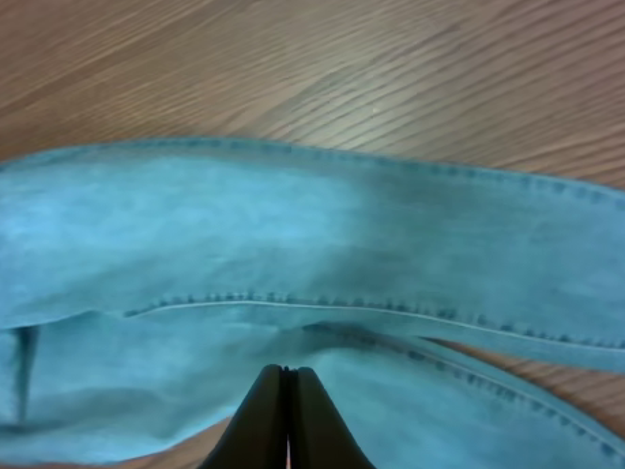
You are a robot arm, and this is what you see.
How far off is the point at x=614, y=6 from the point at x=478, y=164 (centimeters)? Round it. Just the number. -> 15
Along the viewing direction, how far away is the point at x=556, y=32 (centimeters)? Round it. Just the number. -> 36
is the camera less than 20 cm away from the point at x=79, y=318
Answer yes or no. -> No.
